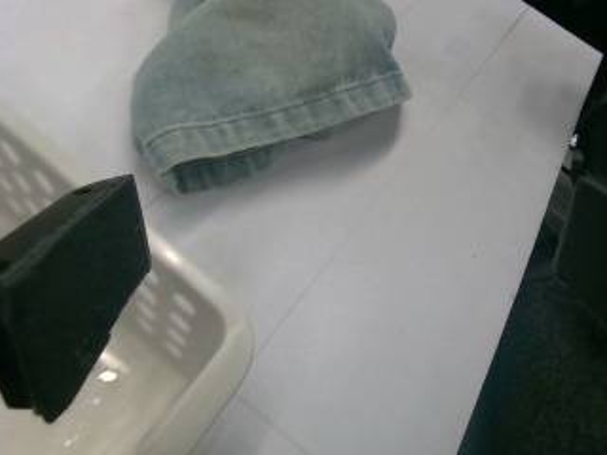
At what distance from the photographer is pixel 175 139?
19.7cm

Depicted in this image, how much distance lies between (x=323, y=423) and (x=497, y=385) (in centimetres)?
10.4

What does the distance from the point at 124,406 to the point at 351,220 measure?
0.151 m

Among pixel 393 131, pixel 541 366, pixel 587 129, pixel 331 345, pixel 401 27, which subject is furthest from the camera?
pixel 587 129

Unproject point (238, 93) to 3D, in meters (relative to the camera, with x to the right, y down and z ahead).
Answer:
(-0.033, -0.069, 0.215)

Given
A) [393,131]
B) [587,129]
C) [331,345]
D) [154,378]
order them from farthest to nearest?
[587,129] → [393,131] → [331,345] → [154,378]

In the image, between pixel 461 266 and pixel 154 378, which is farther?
pixel 461 266

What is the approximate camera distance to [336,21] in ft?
0.736

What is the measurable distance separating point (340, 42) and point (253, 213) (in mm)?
107

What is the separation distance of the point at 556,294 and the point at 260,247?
0.616 ft

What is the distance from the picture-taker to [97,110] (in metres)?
0.240

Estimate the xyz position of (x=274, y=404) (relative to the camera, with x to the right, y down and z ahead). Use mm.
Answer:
(-13, 80, 186)

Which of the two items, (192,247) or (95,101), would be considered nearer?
(192,247)

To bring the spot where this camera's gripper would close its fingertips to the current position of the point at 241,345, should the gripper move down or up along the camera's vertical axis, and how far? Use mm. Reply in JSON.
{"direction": "down", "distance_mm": 37}

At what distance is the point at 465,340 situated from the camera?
231mm

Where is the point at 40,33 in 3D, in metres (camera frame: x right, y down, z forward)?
(-0.159, -0.118, 0.257)

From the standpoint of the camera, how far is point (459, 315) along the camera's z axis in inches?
9.39

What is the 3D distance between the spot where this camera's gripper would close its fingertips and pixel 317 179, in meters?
0.153

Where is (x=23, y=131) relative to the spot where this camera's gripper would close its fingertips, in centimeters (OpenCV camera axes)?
(-9.4, -2.4, 2.0)

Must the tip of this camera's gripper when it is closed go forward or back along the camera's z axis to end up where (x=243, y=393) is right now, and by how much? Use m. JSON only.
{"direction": "forward", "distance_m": 0.078}

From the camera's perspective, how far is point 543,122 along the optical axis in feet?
1.218

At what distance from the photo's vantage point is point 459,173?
0.301 m

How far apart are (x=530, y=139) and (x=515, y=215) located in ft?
0.321

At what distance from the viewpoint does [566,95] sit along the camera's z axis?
1.332 feet

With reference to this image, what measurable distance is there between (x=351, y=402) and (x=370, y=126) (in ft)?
0.622

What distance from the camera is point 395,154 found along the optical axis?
290 millimetres

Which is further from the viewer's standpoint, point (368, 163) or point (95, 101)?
point (368, 163)
